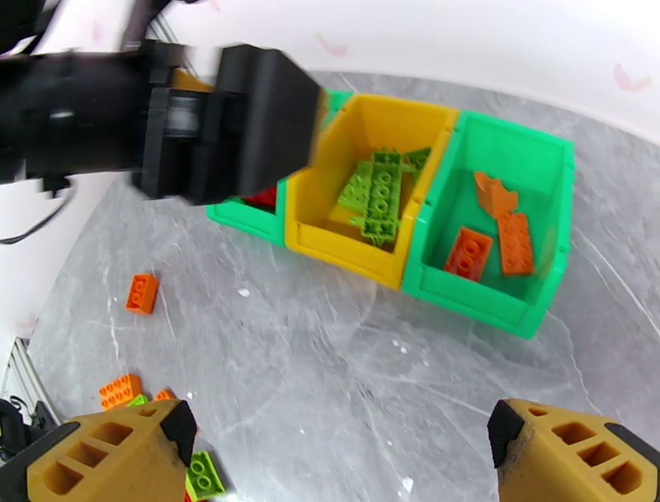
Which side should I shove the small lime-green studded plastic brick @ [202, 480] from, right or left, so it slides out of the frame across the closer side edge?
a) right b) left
a)
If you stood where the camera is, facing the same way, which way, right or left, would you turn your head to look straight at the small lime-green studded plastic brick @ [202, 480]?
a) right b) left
b)
